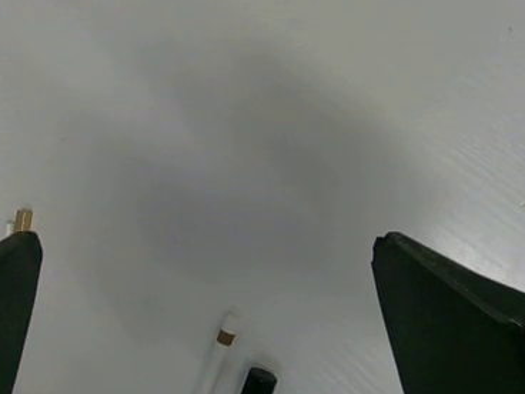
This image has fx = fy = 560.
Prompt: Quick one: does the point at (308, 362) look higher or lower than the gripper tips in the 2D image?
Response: Lower

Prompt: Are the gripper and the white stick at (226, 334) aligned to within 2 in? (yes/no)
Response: No

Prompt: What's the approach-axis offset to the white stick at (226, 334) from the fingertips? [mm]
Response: ~33 mm

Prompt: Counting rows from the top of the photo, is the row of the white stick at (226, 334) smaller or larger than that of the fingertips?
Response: Larger

